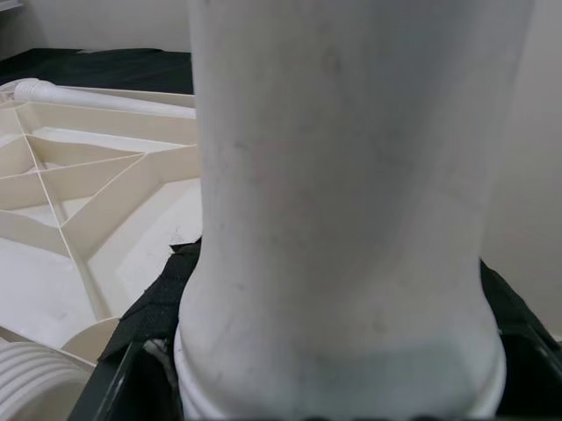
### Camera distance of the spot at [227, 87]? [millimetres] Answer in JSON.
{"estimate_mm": 52}

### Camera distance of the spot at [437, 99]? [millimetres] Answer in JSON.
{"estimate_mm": 50}

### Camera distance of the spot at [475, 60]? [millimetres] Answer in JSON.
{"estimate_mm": 49}

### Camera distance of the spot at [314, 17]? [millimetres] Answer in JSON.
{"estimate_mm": 45}

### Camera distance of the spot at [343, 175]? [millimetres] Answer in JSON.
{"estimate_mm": 52}

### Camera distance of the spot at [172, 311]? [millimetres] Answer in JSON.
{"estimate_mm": 66}

